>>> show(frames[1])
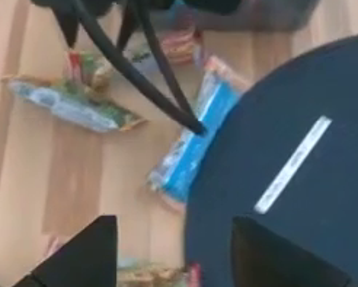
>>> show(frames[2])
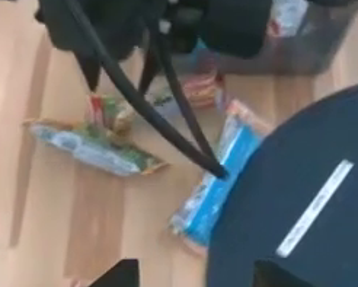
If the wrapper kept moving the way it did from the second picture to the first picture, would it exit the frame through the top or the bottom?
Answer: the top
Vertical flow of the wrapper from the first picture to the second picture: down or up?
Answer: down
